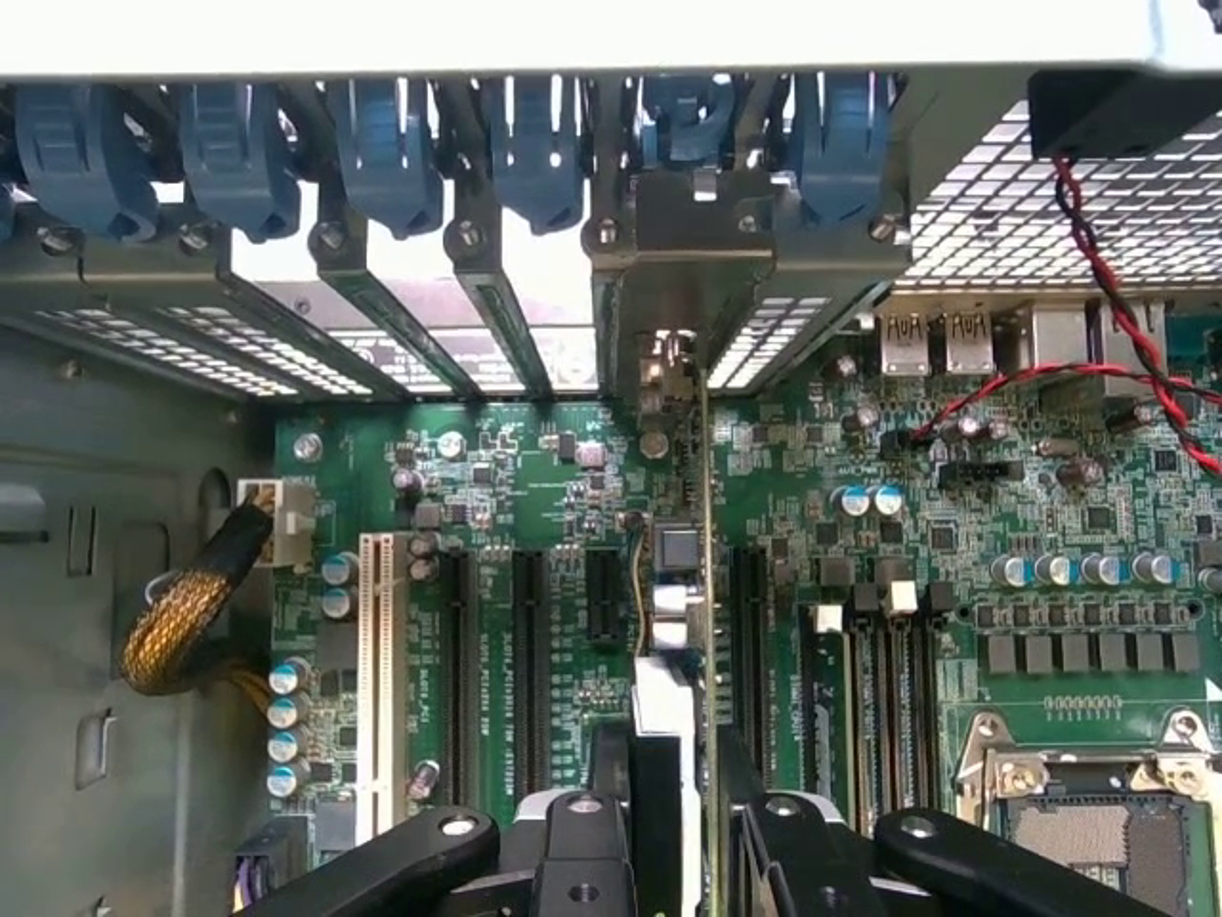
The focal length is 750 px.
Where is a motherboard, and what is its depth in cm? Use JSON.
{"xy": [1068, 516], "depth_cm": 21.6}
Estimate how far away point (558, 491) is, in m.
0.217
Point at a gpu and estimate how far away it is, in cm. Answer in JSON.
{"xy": [682, 575], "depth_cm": 16.0}
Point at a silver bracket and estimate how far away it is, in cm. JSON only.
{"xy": [659, 287], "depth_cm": 12.0}
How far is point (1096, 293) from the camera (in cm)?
18.7
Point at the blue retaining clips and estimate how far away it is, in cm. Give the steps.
Location: (535, 134)
Endpoints: (493, 157), (579, 151)
Size in the image = √((579 − 493)² + (157 − 151)²) = 86 px
True size ≈ 1.1 cm
Distance from the camera = focal length × true size ÷ size in the image = 750 × 1.1 ÷ 86 = 9.6 cm
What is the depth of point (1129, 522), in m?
0.216
